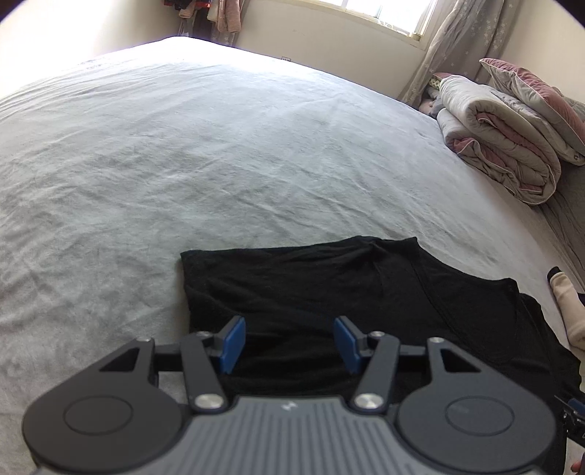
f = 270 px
- How far away does pixel 451,132 sit from the point where this was shot?
(A) 116.5 cm
(B) 177.6 cm
(C) 76.4 cm
(D) 50.1 cm
- C
- What's the camera's distance to pixel 463,166?
(A) 121.4 cm
(B) 67.3 cm
- B
- How far apart are pixel 192,97 and pixel 463,166 in real space, point to point?
(A) 48.6 cm
(B) 76.0 cm
(C) 31.1 cm
(D) 118.8 cm
- B
- What's the distance from my viewpoint to pixel 236,337?
(A) 12.2 cm
(B) 6.5 cm
- A
- camera to pixel 480,278 distance pls
(A) 47.2 cm
(B) 71.3 cm
(C) 31.2 cm
- C
- Okay, pixel 69,189 versus pixel 212,77: which one's closer to the camera?
(A) pixel 69,189
(B) pixel 212,77
- A
